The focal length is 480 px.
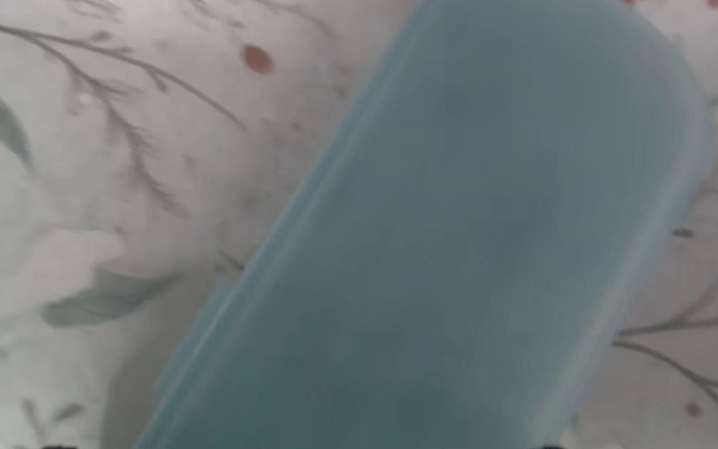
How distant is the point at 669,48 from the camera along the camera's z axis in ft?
0.45

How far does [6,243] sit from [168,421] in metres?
0.05

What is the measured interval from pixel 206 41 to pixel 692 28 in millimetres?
130

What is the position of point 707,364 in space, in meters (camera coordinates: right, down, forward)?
(0.088, 0.033, 0.137)

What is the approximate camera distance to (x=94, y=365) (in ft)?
0.35

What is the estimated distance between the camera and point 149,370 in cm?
10.9

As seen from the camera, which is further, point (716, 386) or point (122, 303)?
point (716, 386)

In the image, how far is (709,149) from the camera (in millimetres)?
139

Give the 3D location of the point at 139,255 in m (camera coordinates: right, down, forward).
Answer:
(-0.053, 0.007, 0.109)

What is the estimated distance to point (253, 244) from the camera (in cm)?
11.4

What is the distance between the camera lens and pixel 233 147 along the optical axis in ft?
0.37

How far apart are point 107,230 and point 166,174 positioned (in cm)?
1.8

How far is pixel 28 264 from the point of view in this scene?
0.341 feet

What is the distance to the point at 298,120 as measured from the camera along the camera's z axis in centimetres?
11.7

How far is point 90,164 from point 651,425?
152 millimetres

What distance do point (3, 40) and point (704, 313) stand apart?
0.19m

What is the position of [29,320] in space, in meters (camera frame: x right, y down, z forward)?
(-0.077, 0.021, 0.104)

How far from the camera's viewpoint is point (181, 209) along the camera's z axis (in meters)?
0.11

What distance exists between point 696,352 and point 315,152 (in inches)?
4.31

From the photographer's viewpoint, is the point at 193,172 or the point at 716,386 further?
the point at 716,386
